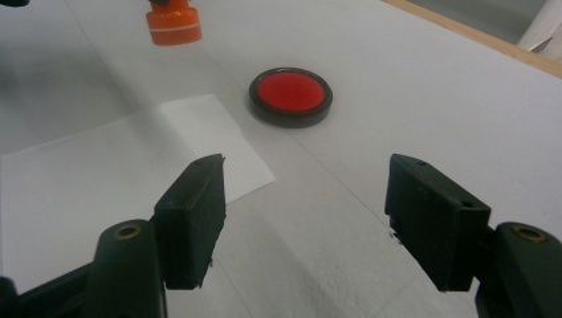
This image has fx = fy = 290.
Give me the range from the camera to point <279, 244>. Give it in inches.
Roughly 6 inches from the viewpoint.

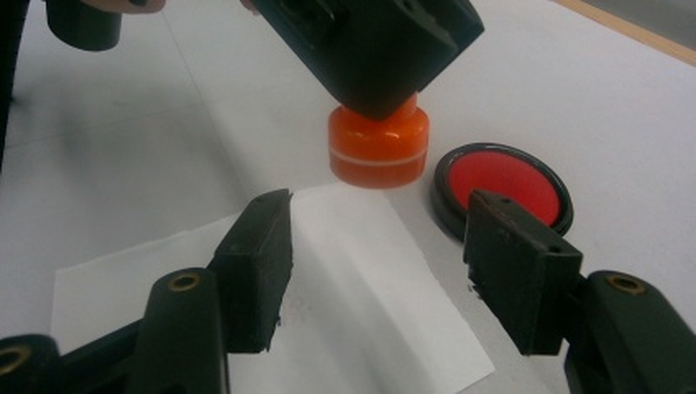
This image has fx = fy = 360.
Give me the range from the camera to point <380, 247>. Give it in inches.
Roughly 7 inches from the viewpoint.

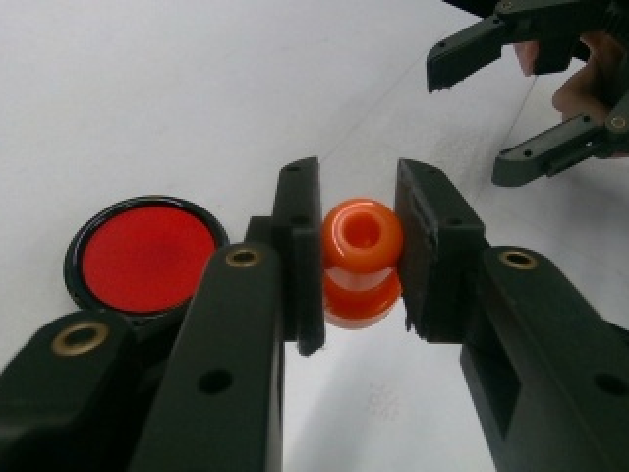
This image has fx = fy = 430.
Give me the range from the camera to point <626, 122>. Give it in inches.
Roughly 6 inches from the viewpoint.

